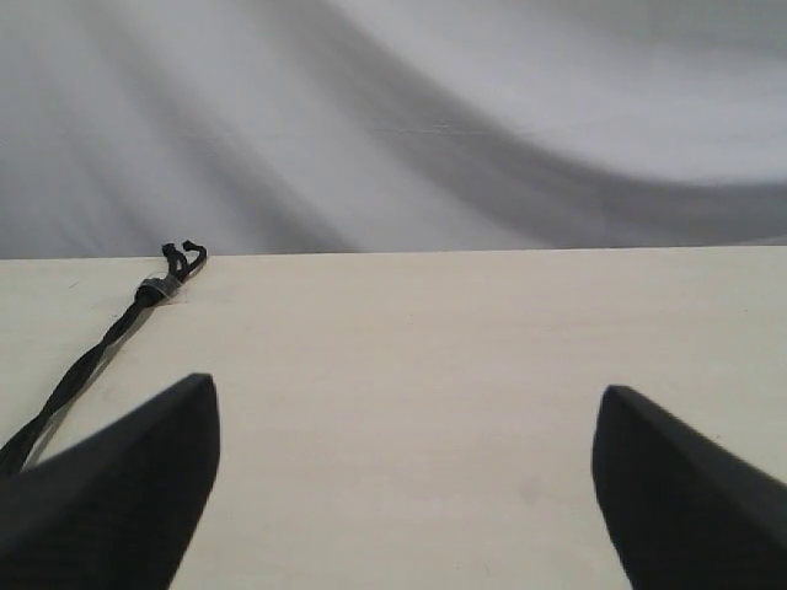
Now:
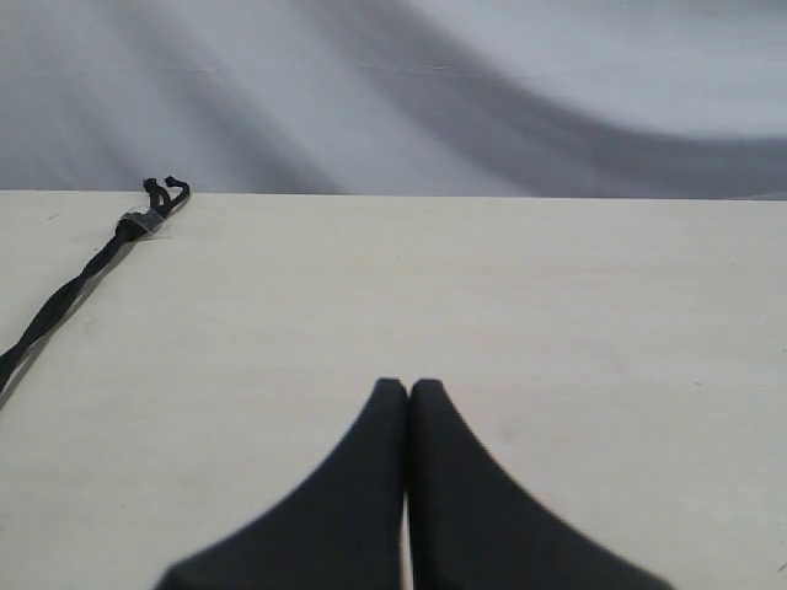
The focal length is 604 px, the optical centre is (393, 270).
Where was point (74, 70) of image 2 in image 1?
[95, 141]
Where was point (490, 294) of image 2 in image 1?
[501, 350]
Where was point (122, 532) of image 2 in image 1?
out of view
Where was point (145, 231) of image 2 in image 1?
[164, 296]
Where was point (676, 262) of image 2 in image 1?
[686, 312]
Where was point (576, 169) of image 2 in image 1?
[583, 218]
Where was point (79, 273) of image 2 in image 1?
[99, 340]
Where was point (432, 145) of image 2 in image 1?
[440, 199]
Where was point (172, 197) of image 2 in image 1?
[190, 261]
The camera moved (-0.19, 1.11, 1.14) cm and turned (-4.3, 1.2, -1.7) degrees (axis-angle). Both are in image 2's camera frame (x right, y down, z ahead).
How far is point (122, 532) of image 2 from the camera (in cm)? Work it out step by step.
Same point in image 1: out of view, so can't triangulate
Depth by eye ≈ 31.9 cm
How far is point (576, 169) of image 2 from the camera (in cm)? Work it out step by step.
Same point in image 1: (583, 218)
Lens distortion: small
With the camera's turn undone = (583, 218) rotated by (4.3, -1.2, 1.7) degrees = (573, 178)
Shift in y = 178 - 169 = 9 px, too small to triangulate
Depth by eye ≈ 94.8 cm
